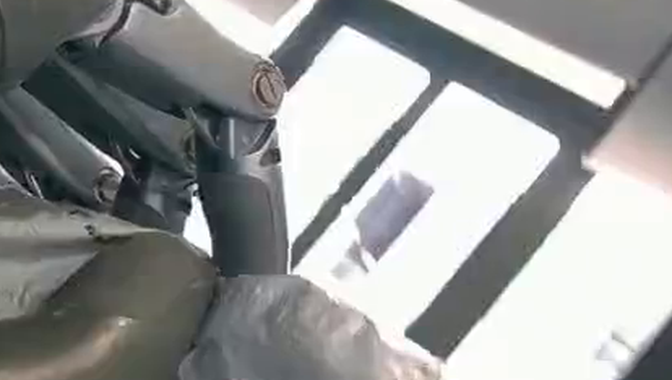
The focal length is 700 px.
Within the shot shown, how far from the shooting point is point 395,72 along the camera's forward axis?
229.7 centimetres

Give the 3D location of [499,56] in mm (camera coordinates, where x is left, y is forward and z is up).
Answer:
(-472, 2219, 397)

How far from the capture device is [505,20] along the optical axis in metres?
2.185

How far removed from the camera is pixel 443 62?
2.279 metres

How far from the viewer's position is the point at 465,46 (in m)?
2.271

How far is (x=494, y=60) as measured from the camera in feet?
7.335

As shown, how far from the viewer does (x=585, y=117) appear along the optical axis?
2.090 m

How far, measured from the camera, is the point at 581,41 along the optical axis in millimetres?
2077

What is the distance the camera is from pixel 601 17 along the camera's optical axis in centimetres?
208.8

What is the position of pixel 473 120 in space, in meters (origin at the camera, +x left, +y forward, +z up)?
(-0.398, 2.208, 0.204)

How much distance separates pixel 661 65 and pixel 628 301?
621mm

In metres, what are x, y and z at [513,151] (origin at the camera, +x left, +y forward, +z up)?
(-0.498, 2.130, 0.106)

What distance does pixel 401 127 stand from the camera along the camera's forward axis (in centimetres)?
225.6
